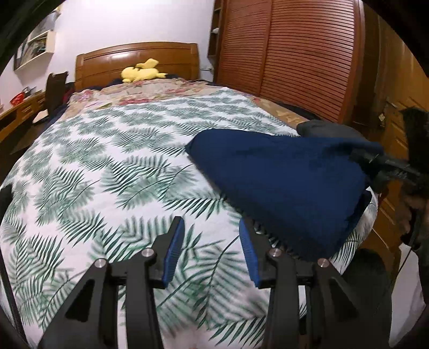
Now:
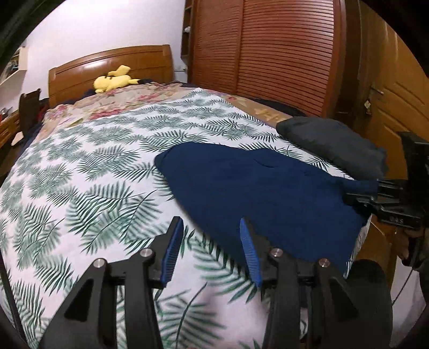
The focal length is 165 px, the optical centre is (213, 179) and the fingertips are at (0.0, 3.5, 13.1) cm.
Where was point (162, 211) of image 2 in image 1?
[198, 180]
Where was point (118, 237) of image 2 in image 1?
[157, 197]
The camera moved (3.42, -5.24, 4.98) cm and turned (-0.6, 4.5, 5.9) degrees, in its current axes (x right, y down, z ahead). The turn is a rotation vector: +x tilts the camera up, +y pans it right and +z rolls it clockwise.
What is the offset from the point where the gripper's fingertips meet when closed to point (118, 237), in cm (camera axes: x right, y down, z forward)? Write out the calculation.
Match in image 1: (157, 197)
Lens distortion: too large to triangulate
Depth by eye ≈ 21.8 cm
Right of the camera ≈ -14.9 cm
Down from the camera ≈ 9.3 cm
From the fingertips = (right, down, depth) − fingertips = (-14.9, 9.3, 21.8) − (0.0, 3.5, 13.1) = (-14.9, 5.8, 8.7) cm
Between the fingers? no
